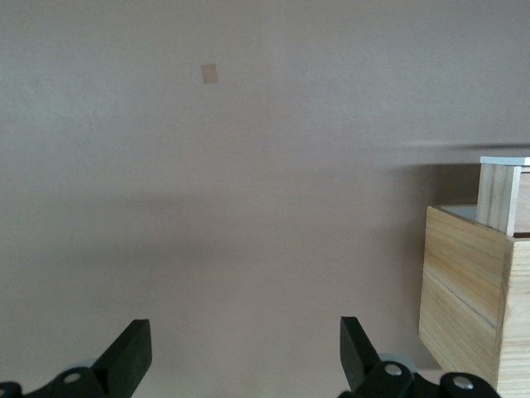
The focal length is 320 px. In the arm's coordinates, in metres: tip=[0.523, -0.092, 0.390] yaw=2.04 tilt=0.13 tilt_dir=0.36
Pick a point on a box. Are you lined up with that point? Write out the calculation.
Box: pixel (475, 289)
Going straight down, the gripper lands at: (264, 189)
Offset right in the picture ~ 0.287 m
Offset up in the picture ~ -0.117 m
Picture right, in the arm's axes = (cos(yaw), sin(yaw)) = (cos(2.04), sin(2.04)) = (-0.452, 0.892)
Picture up, in the arm's axes = (-sin(yaw), cos(yaw)) = (-0.892, -0.452)
Move = offset right * picture right + offset up * picture up = 0.287 * (-0.452, 0.892) + (-0.117) * (-0.892, -0.452) = (-0.025, 0.309) m
Target = tip + move = (0.523, -0.092) + (-0.025, 0.309) = (0.498, 0.217) m
Distance to move = sqrt((-0.025)**2 + 0.309**2) = 0.310 m
Lined up (within 0.02 m)? 0.310 >= 0.02, so no
